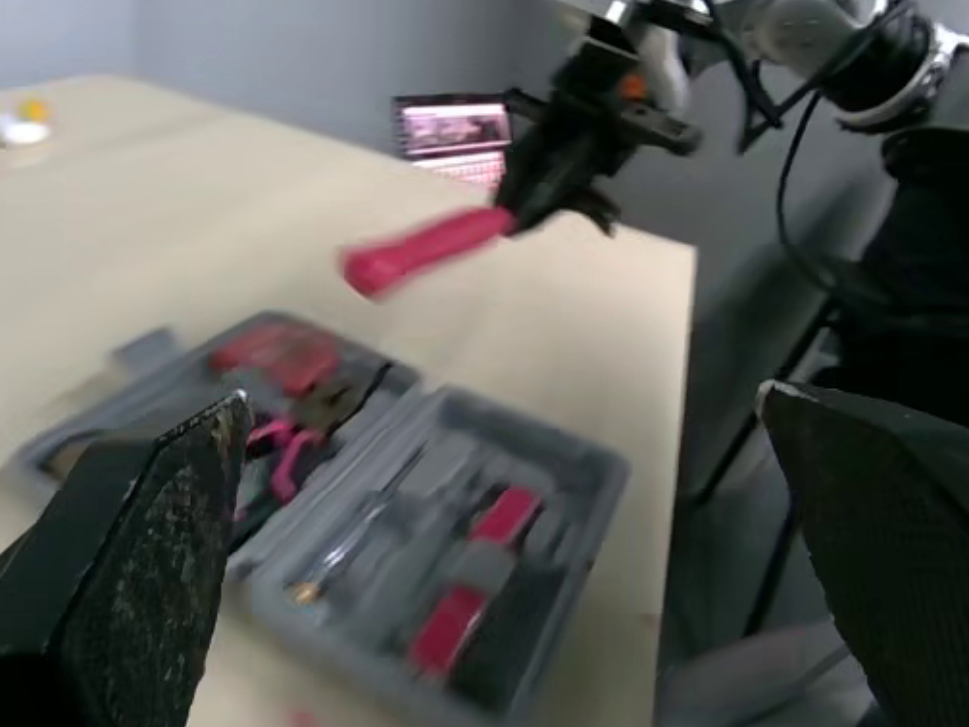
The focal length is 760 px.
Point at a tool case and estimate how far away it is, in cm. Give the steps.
Location: (425, 566)
Edges: (298, 496), (572, 611)
Apparent span = √((572 - 298)² + (611 - 496)²) = 297 px
Real span ≈ 12.5 cm
Depth = focal length · real span / apparent span = 760 · 12.5 / 297 = 32.0 cm
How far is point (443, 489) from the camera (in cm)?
36.0
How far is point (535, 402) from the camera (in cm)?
46.5
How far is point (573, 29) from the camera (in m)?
0.322
